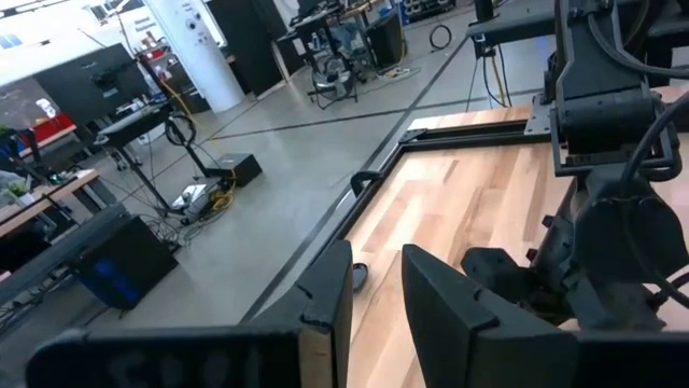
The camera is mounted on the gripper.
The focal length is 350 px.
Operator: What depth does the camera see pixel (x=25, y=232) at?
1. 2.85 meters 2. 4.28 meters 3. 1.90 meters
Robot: 1
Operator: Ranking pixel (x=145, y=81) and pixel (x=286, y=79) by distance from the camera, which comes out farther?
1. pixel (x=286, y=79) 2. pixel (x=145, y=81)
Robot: 1
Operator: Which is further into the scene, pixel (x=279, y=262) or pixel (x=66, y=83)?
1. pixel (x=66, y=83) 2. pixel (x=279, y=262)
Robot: 1
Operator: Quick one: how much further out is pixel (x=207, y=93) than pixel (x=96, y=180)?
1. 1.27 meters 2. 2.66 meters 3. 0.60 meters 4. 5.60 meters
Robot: 2
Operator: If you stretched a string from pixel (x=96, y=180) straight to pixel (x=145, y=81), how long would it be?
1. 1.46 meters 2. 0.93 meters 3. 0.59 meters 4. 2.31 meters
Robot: 2
